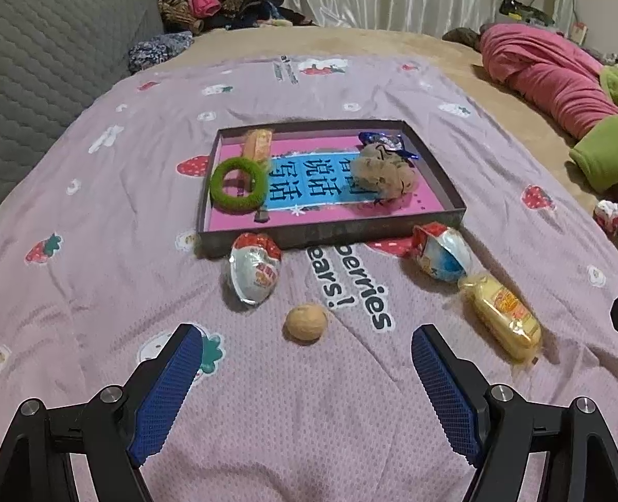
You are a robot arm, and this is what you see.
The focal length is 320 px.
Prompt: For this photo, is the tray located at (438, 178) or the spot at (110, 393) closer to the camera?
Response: spot at (110, 393)

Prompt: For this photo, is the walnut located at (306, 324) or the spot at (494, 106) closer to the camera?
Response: walnut located at (306, 324)

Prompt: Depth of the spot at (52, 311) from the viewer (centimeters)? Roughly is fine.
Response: 26

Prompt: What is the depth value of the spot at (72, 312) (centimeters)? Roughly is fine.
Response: 26

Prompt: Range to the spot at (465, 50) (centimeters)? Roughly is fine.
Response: 118

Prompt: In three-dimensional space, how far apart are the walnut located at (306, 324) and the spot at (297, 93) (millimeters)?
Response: 520

